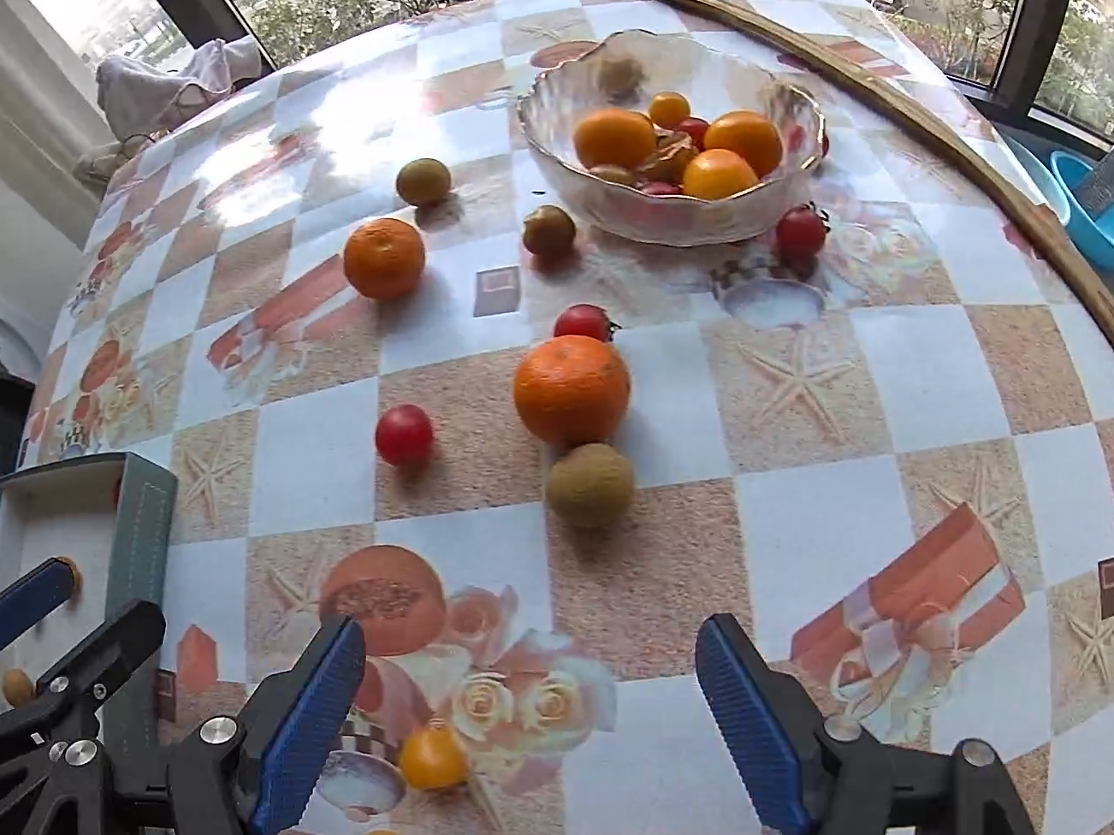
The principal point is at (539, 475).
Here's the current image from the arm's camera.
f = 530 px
**where is the kiwi relative to the camera? answer as x, y, z in cm, using x right, y forward, z up.**
[1.8, 15.7, 0.1]

